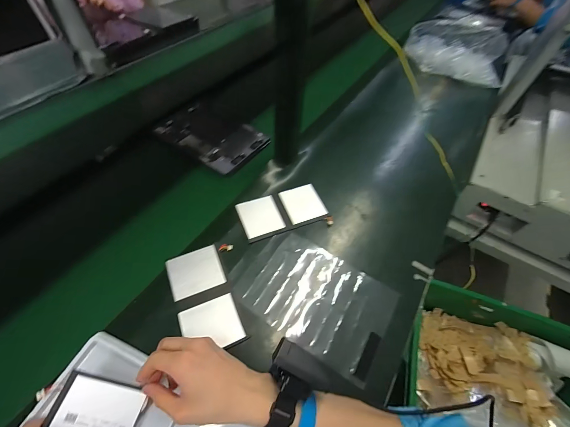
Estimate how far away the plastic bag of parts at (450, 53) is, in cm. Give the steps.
Endpoints: (409, 32), (503, 54)
Physical size ≈ 31.6 cm
Size in pixels = √((503 - 409)² + (54 - 32)²) = 97 px
Focal length ≈ 260 px
Depth = focal length · physical size / size in pixels = 260 · 31.6 / 97 = 84.7 cm
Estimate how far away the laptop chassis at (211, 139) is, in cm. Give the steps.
Endpoints: (153, 130), (269, 142)
Physical size ≈ 29.1 cm
Size in pixels = √((269 - 153)² + (142 - 130)²) = 117 px
Depth = focal length · physical size / size in pixels = 260 · 29.1 / 117 = 64.7 cm
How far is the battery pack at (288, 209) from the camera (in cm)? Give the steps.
Endpoints: (241, 224), (320, 198)
Physical size ≈ 16.8 cm
Size in pixels = √((320 - 241)² + (224 - 198)²) = 83 px
Depth = focal length · physical size / size in pixels = 260 · 16.8 / 83 = 52.6 cm
